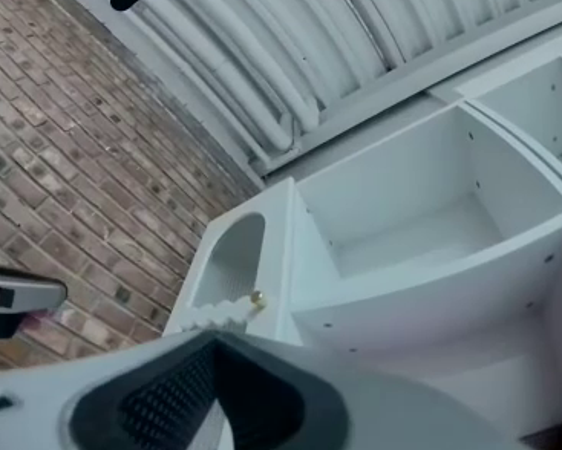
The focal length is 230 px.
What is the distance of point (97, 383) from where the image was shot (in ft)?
0.160

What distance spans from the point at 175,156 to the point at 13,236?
0.628 meters

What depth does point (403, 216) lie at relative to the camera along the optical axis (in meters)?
0.580

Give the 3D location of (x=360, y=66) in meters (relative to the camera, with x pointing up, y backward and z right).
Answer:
(0.871, -1.167, 0.482)

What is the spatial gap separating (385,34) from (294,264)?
53.45 inches

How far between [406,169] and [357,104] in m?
0.828

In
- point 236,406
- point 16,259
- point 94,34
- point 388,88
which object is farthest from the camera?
point 388,88

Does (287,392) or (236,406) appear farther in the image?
(236,406)

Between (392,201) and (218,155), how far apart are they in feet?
2.708

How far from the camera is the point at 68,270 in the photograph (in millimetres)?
376

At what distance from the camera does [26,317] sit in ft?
0.433

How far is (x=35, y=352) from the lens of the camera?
0.260 meters

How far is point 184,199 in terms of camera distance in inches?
30.84

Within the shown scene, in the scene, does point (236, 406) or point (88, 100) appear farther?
point (88, 100)

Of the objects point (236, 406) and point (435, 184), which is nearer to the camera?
point (236, 406)

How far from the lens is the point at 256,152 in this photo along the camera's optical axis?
44.21 inches

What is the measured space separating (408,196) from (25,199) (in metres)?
0.896

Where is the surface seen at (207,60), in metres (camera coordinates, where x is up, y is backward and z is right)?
(0.699, -0.816, -0.277)

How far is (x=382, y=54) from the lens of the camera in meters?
1.125

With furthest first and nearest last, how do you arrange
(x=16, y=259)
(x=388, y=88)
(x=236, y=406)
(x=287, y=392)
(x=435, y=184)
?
(x=388, y=88) → (x=435, y=184) → (x=16, y=259) → (x=236, y=406) → (x=287, y=392)

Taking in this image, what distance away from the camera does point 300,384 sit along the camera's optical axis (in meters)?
0.066

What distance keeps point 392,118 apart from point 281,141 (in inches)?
23.57

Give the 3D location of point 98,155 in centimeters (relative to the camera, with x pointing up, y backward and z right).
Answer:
(21.0, -52.6, -52.2)
